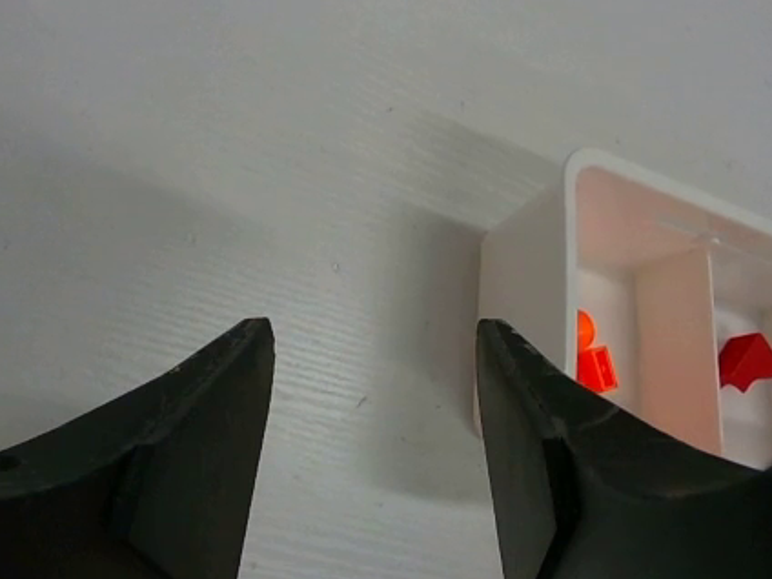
Would you be wrong to say the white tray at (x=676, y=272) is in neither the centre nor the left of the picture? -> no
Would turning the camera to the left make the red lego at (x=749, y=359) drift toward the edge of the frame? -> yes
